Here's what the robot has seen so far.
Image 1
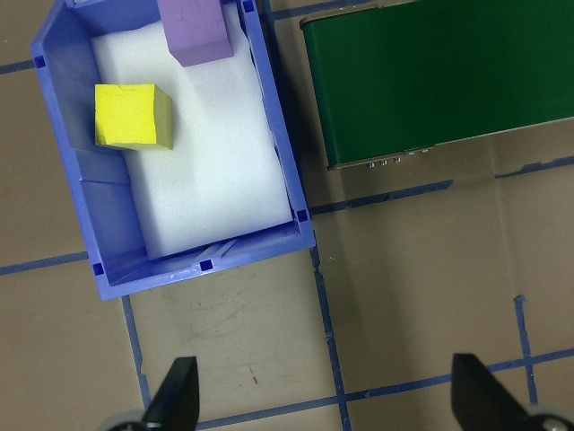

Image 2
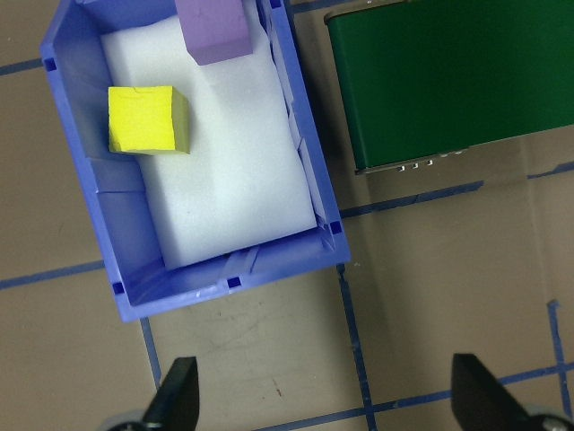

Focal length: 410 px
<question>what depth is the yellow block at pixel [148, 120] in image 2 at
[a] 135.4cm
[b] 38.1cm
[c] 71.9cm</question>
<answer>[b]</answer>
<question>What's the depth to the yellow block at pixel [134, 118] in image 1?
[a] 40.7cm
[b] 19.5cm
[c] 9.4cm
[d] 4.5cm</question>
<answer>[a]</answer>
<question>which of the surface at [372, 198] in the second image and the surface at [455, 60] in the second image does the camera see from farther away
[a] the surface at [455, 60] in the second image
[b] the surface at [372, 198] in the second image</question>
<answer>[b]</answer>
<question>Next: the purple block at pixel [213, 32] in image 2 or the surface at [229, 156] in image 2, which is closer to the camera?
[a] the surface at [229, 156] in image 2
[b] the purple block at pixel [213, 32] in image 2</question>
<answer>[b]</answer>
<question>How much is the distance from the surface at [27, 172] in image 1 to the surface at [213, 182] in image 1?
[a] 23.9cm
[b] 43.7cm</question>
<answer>[a]</answer>
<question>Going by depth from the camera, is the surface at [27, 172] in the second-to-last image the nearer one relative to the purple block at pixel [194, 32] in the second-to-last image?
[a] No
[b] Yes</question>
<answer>[a]</answer>
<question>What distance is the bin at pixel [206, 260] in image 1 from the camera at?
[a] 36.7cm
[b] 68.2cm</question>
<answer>[a]</answer>
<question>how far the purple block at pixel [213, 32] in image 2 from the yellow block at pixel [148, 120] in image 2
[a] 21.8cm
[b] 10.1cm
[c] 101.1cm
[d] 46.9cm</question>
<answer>[b]</answer>
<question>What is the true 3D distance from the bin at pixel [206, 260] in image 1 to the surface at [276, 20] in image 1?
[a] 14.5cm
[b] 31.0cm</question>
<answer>[b]</answer>
